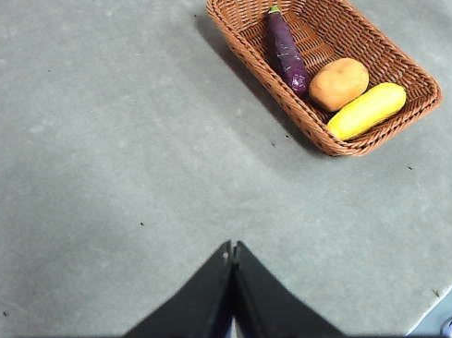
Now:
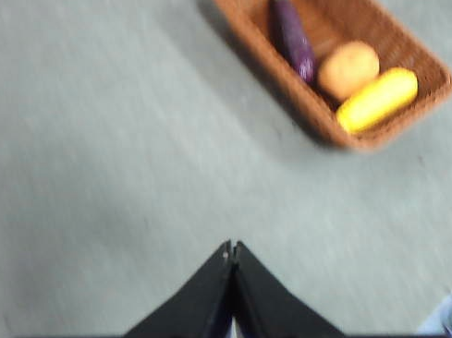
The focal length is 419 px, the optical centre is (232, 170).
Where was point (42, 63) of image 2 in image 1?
[47, 76]
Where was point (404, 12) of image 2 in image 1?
[394, 30]
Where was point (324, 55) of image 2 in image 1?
[316, 70]
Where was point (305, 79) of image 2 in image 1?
[297, 92]
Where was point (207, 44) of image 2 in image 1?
[204, 59]
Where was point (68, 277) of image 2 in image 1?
[67, 276]
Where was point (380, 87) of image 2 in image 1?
[369, 99]
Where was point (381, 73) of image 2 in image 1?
[370, 86]
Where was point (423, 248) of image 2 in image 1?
[413, 253]
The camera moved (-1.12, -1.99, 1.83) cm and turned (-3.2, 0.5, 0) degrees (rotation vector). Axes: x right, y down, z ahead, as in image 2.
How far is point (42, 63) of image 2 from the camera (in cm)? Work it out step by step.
Same point in image 1: (47, 76)
Lens distortion: small
With the camera's turn undone = (47, 76) rotated by (3.2, -0.5, 0) degrees = (40, 51)
Shift in y = 51 - 63 = -12 px
Pixels from centre = 51 - 170 = -119 px
Depth = (focal length * move down - pixels from centre * move ahead) / shift = (419 * (-1.99) - (-119) * 1.83) / (-12) = (-833.81 - (-217.77)) / (-12) = -616.04 / (-12) = 51.3 cm
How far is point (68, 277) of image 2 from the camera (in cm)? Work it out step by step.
Same point in image 1: (67, 276)
Lens distortion: small
With the camera's turn undone = (67, 276) rotated by (3.2, -0.5, 0) degrees = (65, 252)
Shift in y = 252 - 277 = -25 px
Pixels from centre = 252 - 170 = 82 px
Depth = (focal length * move down - pixels from centre * move ahead) / shift = (419 * (-1.99) - 82 * 1.83) / (-25) = (-833.81 - 150.06) / (-25) = -983.87 / (-25) = 39.4 cm
